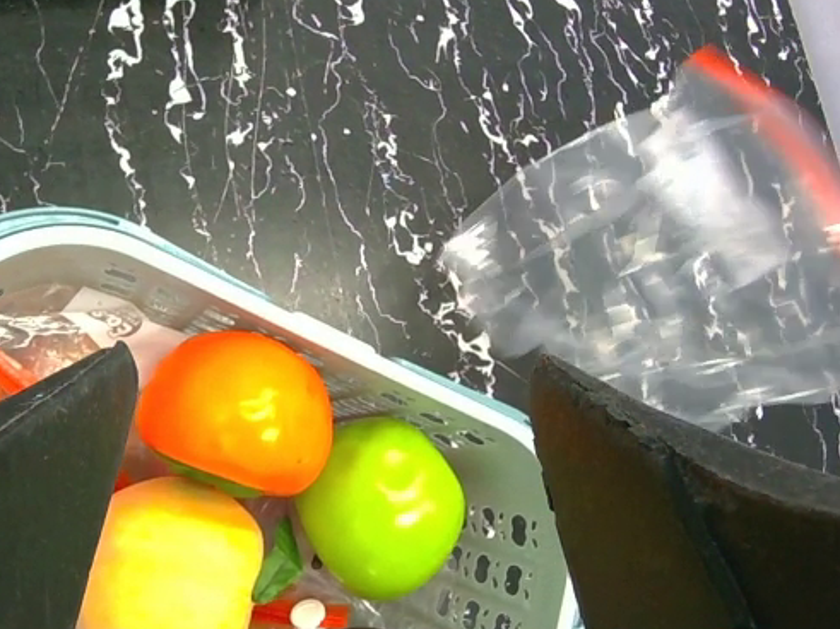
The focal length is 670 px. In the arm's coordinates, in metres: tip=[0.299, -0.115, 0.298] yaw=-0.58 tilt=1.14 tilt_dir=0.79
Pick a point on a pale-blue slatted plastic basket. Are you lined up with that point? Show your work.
Pale-blue slatted plastic basket: at (493, 621)
Going straight down, the gripper lands at: (216, 388)
Error right in the picture ≈ 0.143 m
Error up in the picture ≈ -0.102 m
Picture right, in the arm's axes = (cos(yaw), sin(yaw)) = (cos(-0.58), sin(-0.58)) = (0.836, -0.548)
Picture up, in the arm's axes = (-sin(yaw), cos(yaw)) = (0.548, 0.836)
Move = error right * picture right + error up * picture up = 0.143 * (0.836, -0.548) + (-0.102) * (0.548, 0.836) = (0.064, -0.164) m
Goal = tip + move = (0.299, -0.115) + (0.064, -0.164) = (0.363, -0.279) m
Length of the move = sqrt(0.064^2 + (-0.164)^2) = 0.176 m
Lined up (within 0.02 m)? 0.176 >= 0.02, so no
